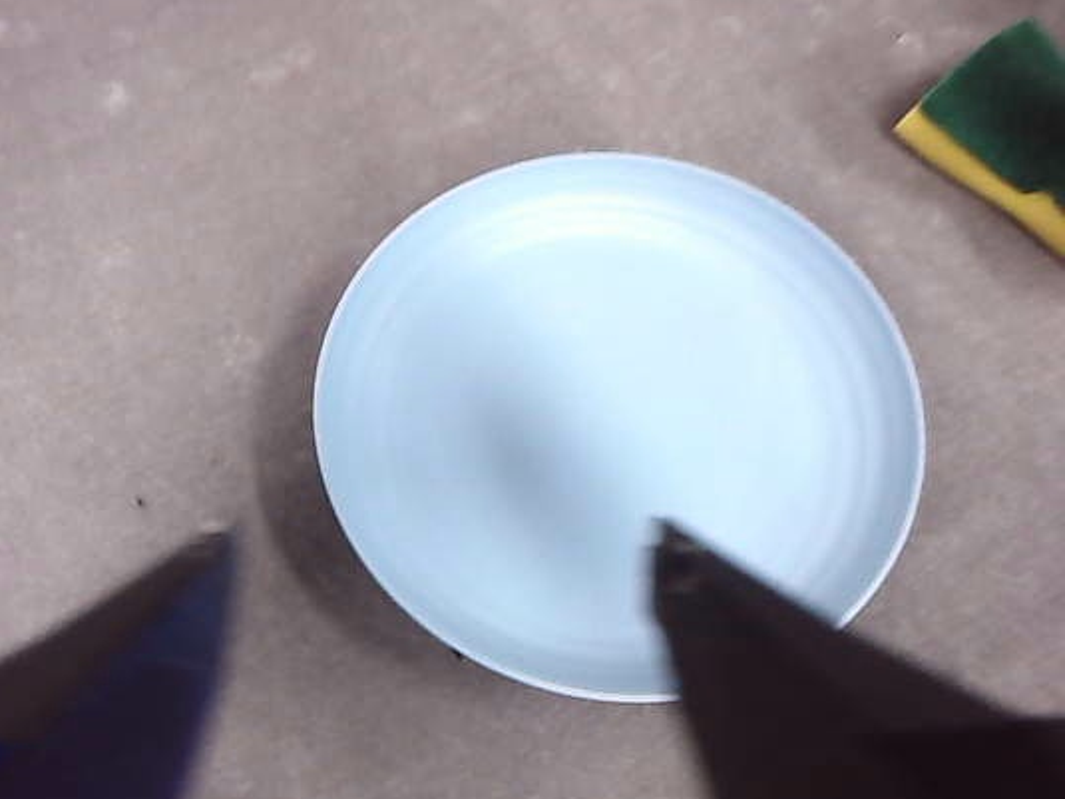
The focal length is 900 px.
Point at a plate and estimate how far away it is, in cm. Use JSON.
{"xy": [598, 345], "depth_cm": 33.6}
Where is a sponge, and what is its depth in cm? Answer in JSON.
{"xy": [988, 126], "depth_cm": 34.4}
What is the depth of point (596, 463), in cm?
31.5
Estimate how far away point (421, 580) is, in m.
0.290
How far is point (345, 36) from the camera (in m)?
0.420
